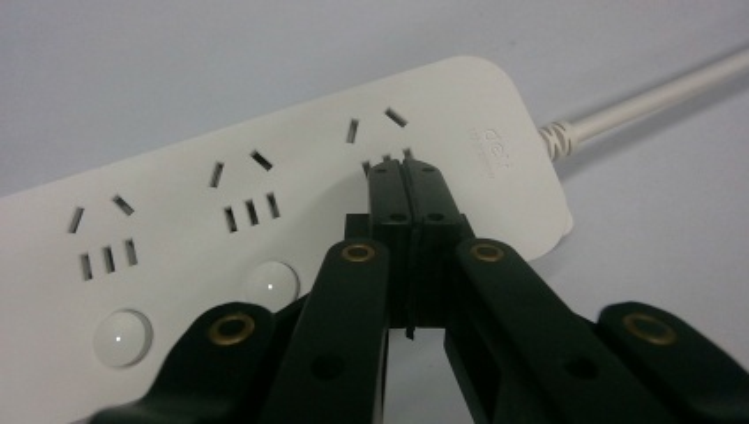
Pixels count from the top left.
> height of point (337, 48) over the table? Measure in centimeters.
0.0
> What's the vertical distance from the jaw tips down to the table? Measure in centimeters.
3.7
